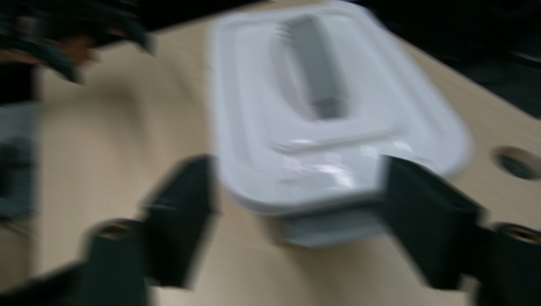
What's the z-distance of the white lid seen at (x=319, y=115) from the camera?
19.4 cm
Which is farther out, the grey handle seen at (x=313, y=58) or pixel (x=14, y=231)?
pixel (x=14, y=231)
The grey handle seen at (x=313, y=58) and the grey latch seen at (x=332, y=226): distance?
11.5 cm
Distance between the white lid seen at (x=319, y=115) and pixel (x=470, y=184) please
23.0 cm
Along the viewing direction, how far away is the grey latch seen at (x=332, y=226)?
17.2 cm
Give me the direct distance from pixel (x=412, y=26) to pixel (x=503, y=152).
149.7 cm
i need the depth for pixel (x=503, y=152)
34.6 cm
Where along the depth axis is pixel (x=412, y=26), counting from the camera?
155.7 cm
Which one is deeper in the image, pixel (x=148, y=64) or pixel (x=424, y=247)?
pixel (x=148, y=64)
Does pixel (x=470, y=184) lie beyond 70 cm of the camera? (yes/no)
no
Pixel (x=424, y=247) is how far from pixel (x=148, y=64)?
51.8 cm
